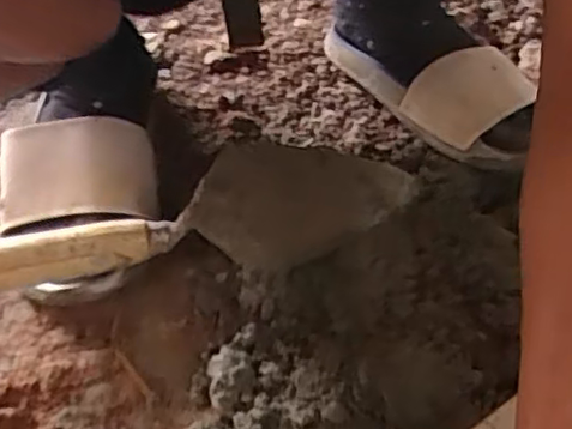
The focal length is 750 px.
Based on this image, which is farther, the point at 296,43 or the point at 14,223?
the point at 296,43

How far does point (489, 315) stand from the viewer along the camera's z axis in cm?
50.8

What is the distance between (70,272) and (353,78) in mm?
299

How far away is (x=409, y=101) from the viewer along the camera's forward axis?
2.029 ft

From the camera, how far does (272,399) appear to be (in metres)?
0.47

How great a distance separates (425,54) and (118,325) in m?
0.32

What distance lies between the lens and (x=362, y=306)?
508 millimetres

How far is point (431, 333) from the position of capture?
0.51 m

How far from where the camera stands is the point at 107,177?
1.809 feet

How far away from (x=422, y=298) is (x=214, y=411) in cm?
15.6

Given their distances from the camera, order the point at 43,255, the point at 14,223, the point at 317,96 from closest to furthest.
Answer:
the point at 43,255 → the point at 14,223 → the point at 317,96

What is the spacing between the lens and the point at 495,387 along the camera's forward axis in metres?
0.48

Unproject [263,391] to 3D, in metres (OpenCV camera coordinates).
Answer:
(-0.013, 0.107, 0.471)

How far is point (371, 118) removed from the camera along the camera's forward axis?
2.147 feet

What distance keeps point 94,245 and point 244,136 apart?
0.596 feet

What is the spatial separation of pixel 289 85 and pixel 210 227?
0.23 meters

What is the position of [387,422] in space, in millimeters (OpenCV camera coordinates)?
(62, 126, 460)

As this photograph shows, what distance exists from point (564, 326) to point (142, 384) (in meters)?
0.29

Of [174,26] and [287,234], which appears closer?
[287,234]

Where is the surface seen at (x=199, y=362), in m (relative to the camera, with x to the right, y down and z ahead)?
(-0.054, 0.094, 0.500)

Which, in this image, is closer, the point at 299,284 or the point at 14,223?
the point at 299,284

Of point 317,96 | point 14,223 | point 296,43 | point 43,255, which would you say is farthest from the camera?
point 296,43

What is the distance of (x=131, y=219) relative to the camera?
20.46 inches
